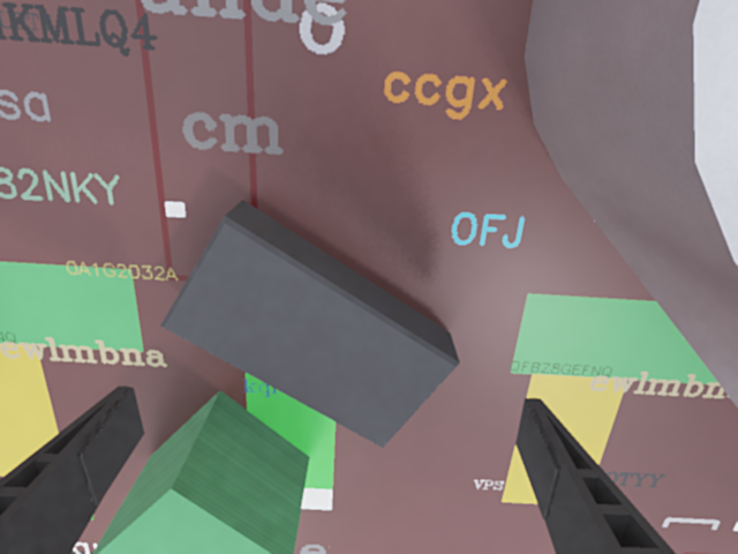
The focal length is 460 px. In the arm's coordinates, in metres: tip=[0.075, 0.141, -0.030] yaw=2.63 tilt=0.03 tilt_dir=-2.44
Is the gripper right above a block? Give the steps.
Block: at (310, 327)
Where the gripper would land: (337, 353)
Offset right in the picture ≈ -0.008 m
Offset up in the picture ≈ 0.008 m
Picture right, in the arm's axes = (cos(yaw), sin(yaw)) = (cos(2.63), sin(2.63)) = (-0.872, 0.490)
Picture up, in the arm's axes = (-sin(yaw), cos(yaw)) = (-0.490, -0.872)
Move = offset right × picture right + offset up × picture up = -0.008 × (-0.872, 0.490) + 0.008 × (-0.490, -0.872) = (0.003, -0.011) m
Target = tip + move = (0.075, 0.141) + (0.003, -0.011) = (0.078, 0.130) m
Distance to move = √(0.003² + (-0.011)²) = 0.011 m
Lined up (within 0.02 m)? 0.011 < 0.02, so yes
